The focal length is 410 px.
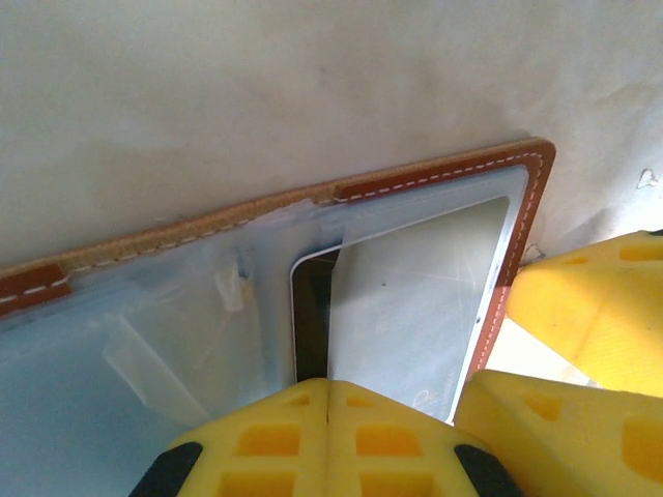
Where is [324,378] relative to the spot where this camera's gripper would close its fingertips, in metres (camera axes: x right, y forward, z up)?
(-0.001, -0.004, 0.006)

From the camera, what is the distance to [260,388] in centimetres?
8.2

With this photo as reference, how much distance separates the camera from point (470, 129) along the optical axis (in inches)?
3.24

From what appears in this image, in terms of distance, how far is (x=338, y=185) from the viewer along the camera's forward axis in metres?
0.072

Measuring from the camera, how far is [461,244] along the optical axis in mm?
93

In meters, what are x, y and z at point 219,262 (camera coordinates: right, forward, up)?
(-0.017, 0.064, -0.002)

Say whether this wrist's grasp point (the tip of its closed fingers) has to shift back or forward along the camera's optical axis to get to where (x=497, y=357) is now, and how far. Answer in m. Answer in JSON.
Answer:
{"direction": "forward", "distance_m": 0.050}

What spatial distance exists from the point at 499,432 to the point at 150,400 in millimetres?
58

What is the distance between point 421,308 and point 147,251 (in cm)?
6.2

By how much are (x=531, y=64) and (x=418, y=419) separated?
0.072m

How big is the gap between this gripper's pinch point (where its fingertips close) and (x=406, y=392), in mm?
30

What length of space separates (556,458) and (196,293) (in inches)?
2.18

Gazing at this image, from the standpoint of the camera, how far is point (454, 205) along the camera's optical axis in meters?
0.085

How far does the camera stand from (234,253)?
0.213 ft

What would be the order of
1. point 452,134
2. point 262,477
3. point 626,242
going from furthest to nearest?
point 626,242 > point 452,134 > point 262,477

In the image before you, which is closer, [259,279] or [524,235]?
[259,279]

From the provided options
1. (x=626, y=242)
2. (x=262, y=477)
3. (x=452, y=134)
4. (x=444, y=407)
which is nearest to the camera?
(x=262, y=477)

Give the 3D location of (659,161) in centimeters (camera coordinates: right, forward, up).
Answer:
(10.9, 13.2, 3.0)

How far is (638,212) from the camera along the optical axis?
14.6 centimetres

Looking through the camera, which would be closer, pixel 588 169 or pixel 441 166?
pixel 441 166

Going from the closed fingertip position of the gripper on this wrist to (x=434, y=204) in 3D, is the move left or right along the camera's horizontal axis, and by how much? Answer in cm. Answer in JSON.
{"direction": "right", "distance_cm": 2.1}

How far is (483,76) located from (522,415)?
6.0 cm

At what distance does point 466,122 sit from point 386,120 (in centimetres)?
2.0

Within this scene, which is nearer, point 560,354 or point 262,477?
point 262,477

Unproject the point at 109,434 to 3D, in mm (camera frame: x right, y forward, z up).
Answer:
(-36, 68, -31)

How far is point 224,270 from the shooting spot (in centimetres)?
6.5

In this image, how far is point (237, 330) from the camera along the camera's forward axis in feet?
0.236
